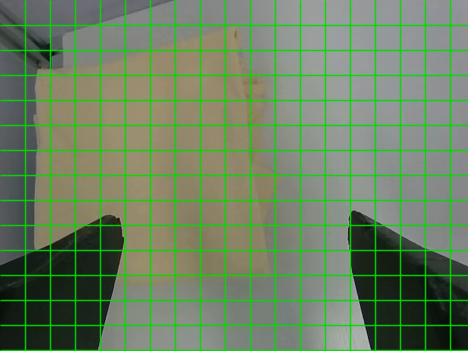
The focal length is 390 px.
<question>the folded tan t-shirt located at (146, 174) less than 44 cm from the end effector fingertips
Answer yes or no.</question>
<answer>Yes.</answer>
